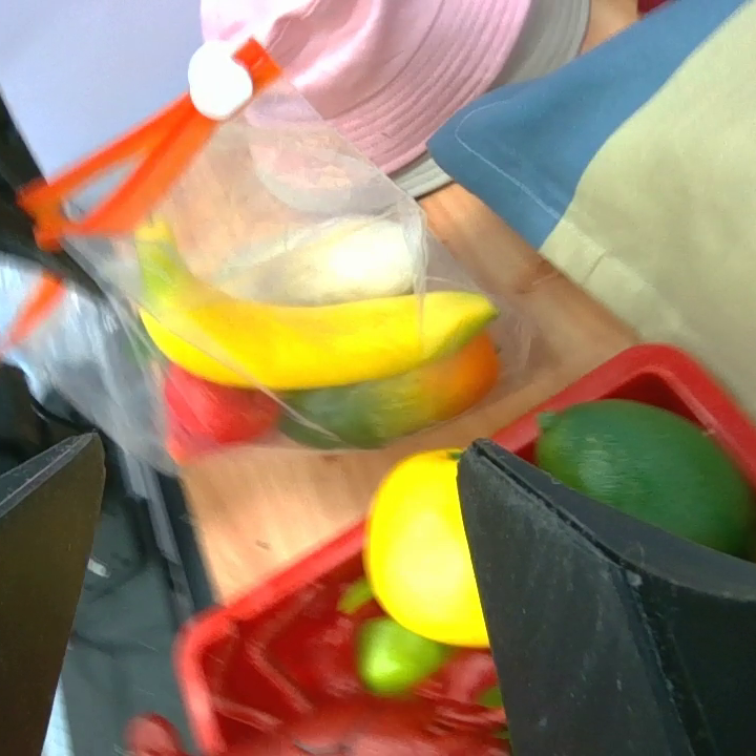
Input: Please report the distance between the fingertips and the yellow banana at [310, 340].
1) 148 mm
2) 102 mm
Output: 2)
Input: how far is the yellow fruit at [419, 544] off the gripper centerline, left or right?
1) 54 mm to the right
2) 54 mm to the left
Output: 1)
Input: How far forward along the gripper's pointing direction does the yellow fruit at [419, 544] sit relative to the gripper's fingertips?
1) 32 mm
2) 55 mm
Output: 1)
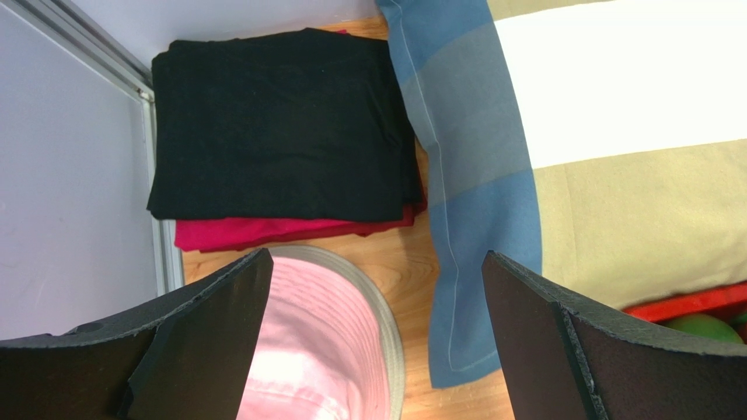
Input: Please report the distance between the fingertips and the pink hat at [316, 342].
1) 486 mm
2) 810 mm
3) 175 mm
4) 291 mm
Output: 3)
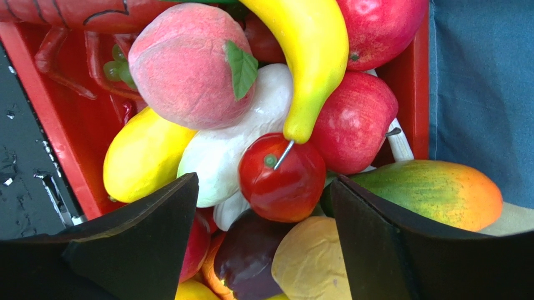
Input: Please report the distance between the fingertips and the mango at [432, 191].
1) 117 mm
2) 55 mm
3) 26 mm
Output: 1)
